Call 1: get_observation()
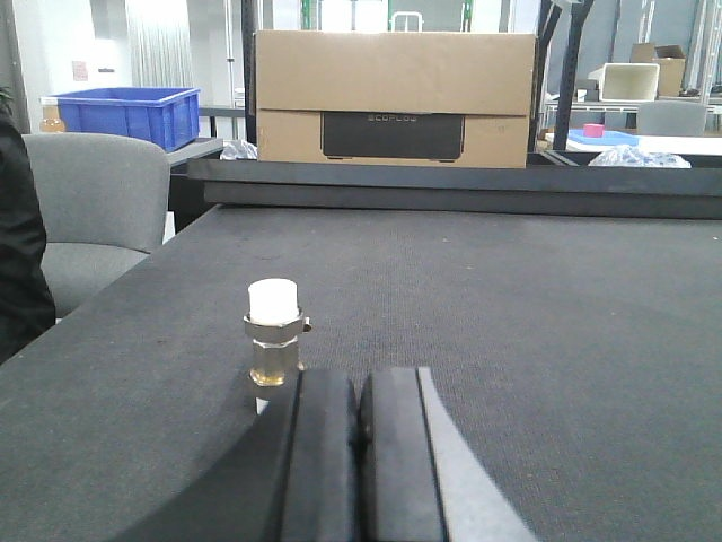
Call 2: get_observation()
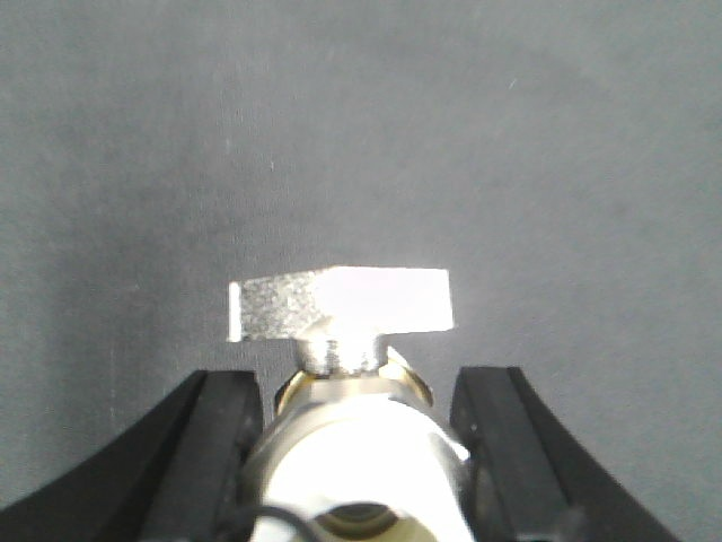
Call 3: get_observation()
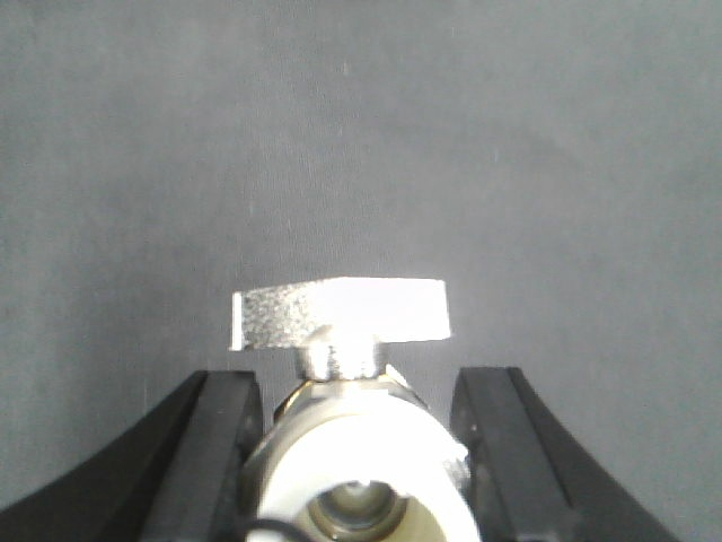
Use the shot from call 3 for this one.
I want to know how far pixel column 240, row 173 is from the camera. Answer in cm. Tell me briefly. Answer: Around 51.4 cm.
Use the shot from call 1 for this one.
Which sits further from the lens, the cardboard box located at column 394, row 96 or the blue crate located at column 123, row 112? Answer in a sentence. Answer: The blue crate is further away.
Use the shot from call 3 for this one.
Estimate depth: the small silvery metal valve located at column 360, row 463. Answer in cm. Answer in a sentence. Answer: I'd say 8.9 cm.
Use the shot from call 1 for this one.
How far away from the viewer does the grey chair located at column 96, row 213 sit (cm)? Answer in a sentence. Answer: It's about 107.1 cm away.
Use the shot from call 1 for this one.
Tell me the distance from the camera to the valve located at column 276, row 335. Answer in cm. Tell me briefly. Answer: 34.6 cm from the camera.
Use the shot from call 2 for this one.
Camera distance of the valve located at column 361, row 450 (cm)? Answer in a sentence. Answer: The valve located at column 361, row 450 sits about 8.8 cm away.
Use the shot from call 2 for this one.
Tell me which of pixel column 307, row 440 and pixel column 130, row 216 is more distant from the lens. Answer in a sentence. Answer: Pixel column 130, row 216 sits farther back.
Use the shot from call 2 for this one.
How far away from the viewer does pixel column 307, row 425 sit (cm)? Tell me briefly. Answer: Depth: 9.0 cm.
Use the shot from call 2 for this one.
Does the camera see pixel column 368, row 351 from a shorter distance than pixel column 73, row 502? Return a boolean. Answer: false
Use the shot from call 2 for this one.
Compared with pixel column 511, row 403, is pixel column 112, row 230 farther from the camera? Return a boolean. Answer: true
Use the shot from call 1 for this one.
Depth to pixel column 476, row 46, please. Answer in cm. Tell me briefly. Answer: Close to 85.3 cm.
